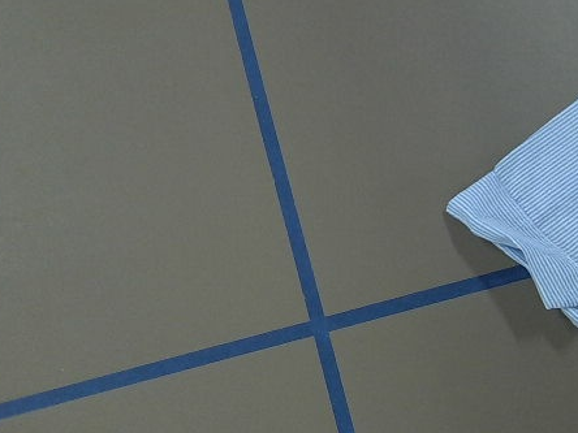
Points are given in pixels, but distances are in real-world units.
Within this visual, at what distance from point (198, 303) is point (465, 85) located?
230mm

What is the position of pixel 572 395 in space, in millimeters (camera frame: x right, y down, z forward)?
(176, 112, 360)

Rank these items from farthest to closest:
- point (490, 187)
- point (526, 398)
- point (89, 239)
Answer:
point (89, 239) → point (490, 187) → point (526, 398)

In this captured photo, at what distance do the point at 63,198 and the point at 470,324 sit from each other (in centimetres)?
28.1

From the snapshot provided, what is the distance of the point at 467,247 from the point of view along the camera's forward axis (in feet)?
1.266

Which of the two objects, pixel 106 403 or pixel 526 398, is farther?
pixel 106 403

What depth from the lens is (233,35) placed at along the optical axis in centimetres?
43.2

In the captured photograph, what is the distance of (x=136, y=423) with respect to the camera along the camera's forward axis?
0.383 meters

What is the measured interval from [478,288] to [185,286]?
0.189 metres

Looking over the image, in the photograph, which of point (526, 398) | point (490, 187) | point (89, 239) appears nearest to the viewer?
point (526, 398)

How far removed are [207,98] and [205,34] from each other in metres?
0.047

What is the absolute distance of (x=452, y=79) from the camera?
410mm

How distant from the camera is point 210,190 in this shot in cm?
41.0

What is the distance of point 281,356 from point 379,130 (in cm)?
16.3

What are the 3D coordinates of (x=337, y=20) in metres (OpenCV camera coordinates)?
(0.034, -0.136, 0.427)

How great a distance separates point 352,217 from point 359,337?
0.078m

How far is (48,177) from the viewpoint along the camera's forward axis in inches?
16.65

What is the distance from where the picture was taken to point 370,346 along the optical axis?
37.8 cm

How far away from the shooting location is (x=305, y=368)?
37.9cm

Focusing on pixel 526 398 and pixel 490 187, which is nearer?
pixel 526 398

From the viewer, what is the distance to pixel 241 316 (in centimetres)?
39.0

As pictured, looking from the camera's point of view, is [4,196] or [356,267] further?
[4,196]

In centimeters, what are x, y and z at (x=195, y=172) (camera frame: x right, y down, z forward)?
(-6.2, -2.9, 41.4)
